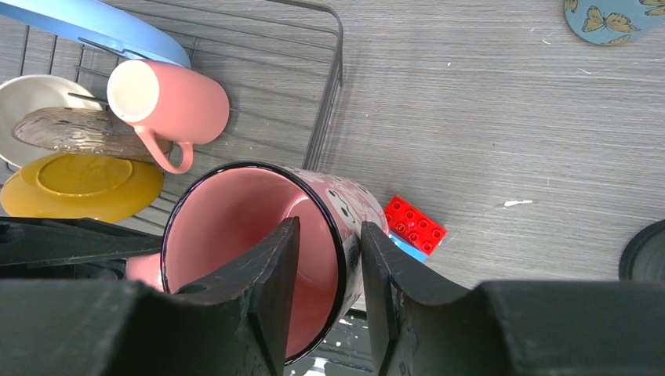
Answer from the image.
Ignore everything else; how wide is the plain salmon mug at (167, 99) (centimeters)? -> approximately 11.4 centimetres
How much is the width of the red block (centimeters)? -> approximately 3.1 centimetres
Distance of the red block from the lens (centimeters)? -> approximately 34.3 centimetres
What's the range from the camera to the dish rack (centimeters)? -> approximately 41.4 centimetres
